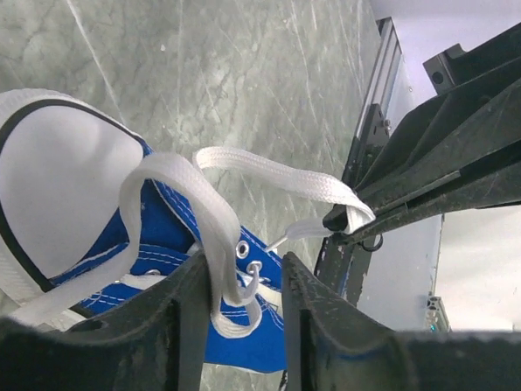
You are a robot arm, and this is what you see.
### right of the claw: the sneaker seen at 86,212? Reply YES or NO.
NO.

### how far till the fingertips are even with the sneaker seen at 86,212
1.1 centimetres.

